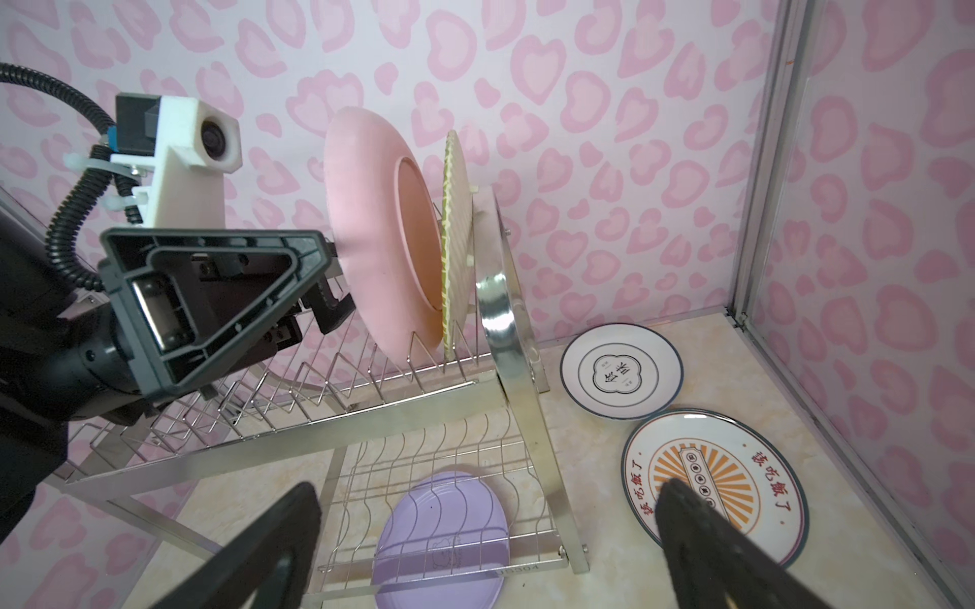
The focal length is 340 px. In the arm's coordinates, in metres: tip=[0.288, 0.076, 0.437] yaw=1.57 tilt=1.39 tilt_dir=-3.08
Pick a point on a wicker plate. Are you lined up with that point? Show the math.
Wicker plate: at (456, 237)
Spot straight below the gripper: below the image
Offset right in the image ~ -0.017 m
Offset up in the image ~ 0.159 m
Image right, in the arm's axes = (cos(yaw), sin(yaw)) = (cos(1.57), sin(1.57)) = (0.001, 1.000)
Image up, in the arm's axes = (-sin(yaw), cos(yaw)) = (-1.000, 0.001)
Move = offset right * image right + offset up * image up = -0.017 * (0.001, 1.000) + 0.159 * (-1.000, 0.001) = (-0.159, -0.017) m
Goal = tip + move = (0.288, 0.076) + (-0.159, -0.017) = (0.129, 0.059) m
Length of the move = sqrt((-0.159)**2 + (-0.017)**2) = 0.160 m
Lined up (within 0.02 m)? 0.160 >= 0.02, so no
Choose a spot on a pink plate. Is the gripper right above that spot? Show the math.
Pink plate: at (369, 237)
Spot straight below the gripper: below the image
Offset right in the image ~ -0.059 m
Offset up in the image ~ 0.134 m
Image right, in the arm's axes = (cos(yaw), sin(yaw)) = (cos(1.57), sin(1.57)) = (0.001, 1.000)
Image up, in the arm's axes = (-sin(yaw), cos(yaw)) = (-1.000, 0.001)
Move = offset right * image right + offset up * image up = -0.059 * (0.001, 1.000) + 0.134 * (-1.000, 0.001) = (-0.134, -0.059) m
Goal = tip + move = (0.288, 0.076) + (-0.134, -0.059) = (0.154, 0.017) m
Length of the move = sqrt((-0.134)**2 + (-0.059)**2) = 0.146 m
Lined up (within 0.02 m)? 0.146 >= 0.02, so no
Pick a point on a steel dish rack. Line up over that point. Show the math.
Steel dish rack: at (507, 295)
Spot straight below the gripper: below the image
Offset right in the image ~ 0.007 m
Offset up in the image ~ 0.127 m
Image right, in the arm's axes = (cos(yaw), sin(yaw)) = (cos(1.57), sin(1.57)) = (0.001, 1.000)
Image up, in the arm's axes = (-sin(yaw), cos(yaw)) = (-1.000, 0.001)
Move = offset right * image right + offset up * image up = 0.007 * (0.001, 1.000) + 0.127 * (-1.000, 0.001) = (-0.127, 0.007) m
Goal = tip + move = (0.288, 0.076) + (-0.127, 0.007) = (0.161, 0.083) m
Length of the move = sqrt((-0.127)**2 + 0.007**2) = 0.127 m
Lined up before the move (within 0.02 m)? 0.127 >= 0.02, so no
